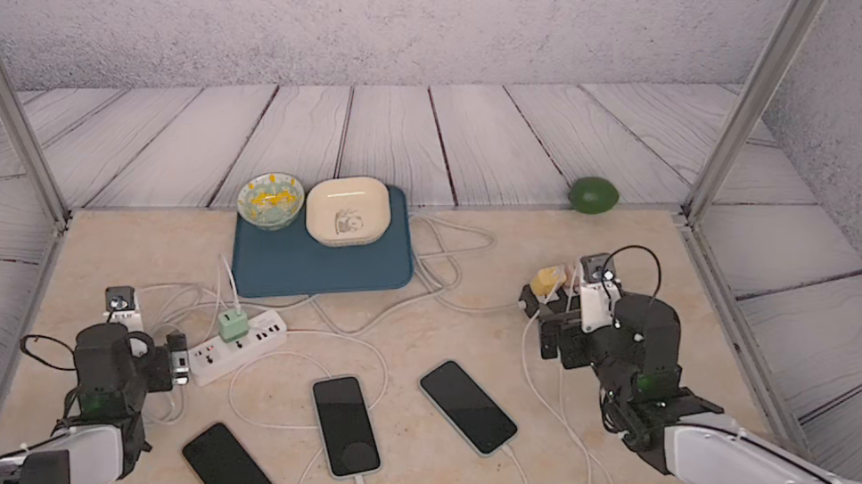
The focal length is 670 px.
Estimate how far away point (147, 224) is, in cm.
123.7
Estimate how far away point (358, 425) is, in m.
0.951
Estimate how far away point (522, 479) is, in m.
0.899
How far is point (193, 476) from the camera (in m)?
0.904
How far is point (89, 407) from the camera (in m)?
0.733
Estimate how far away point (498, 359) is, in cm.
103.5
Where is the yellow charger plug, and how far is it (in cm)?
(546, 281), 104.7 cm
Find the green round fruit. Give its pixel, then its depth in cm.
(590, 194), 120.3 cm
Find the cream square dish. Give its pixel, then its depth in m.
(348, 210), 1.194 m
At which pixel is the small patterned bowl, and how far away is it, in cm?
(268, 200), 121.0 cm
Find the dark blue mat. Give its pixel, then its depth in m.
(285, 260), 1.143 m
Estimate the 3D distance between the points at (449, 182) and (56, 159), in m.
0.700
